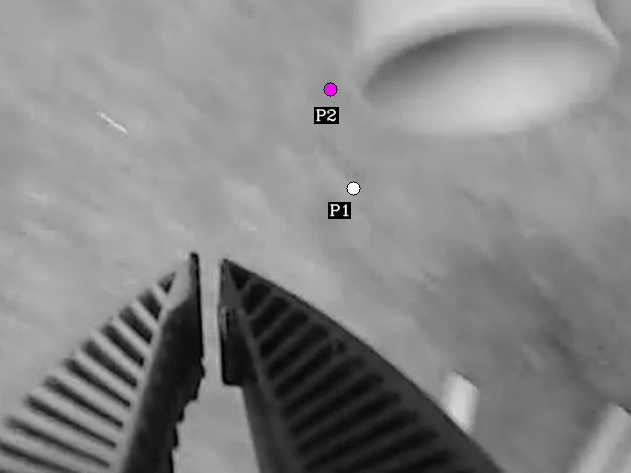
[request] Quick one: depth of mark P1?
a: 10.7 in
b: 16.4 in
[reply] a
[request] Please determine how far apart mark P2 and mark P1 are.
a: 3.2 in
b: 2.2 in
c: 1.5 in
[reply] c
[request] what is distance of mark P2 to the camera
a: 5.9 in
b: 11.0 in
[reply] b
